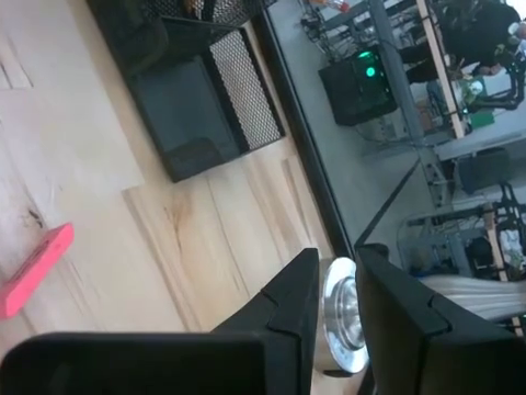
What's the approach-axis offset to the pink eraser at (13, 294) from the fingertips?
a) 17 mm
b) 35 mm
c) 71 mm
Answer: b) 35 mm
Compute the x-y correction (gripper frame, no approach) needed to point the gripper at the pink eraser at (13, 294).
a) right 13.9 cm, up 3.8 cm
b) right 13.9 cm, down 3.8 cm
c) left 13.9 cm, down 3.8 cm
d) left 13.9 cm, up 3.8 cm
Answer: c) left 13.9 cm, down 3.8 cm
